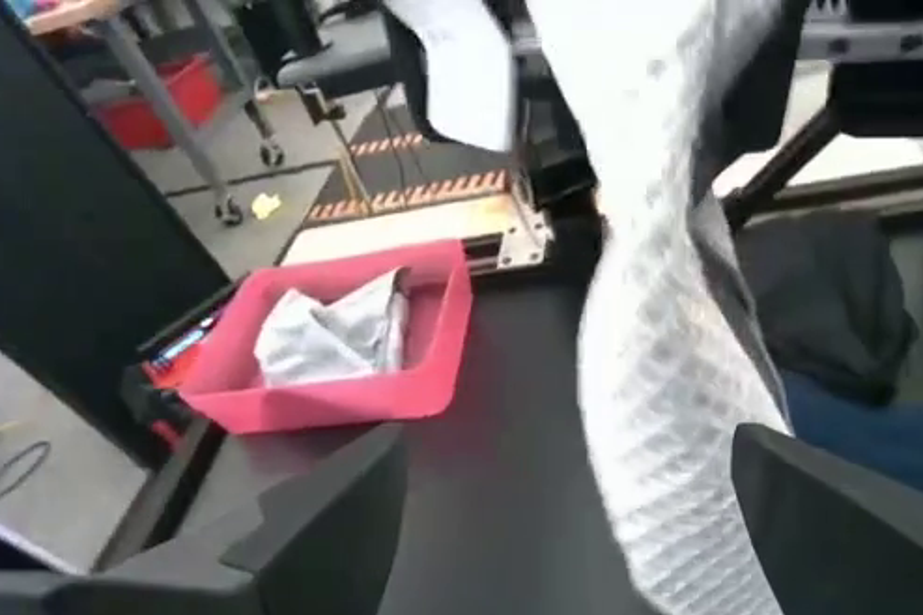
The horizontal offset in the image from the tool tip to the cloth at (x=817, y=262) is 0.229 m to the right.
The cloth at (x=817, y=262) lies ahead of the gripper tips, along the gripper axis, by 0.380 m.
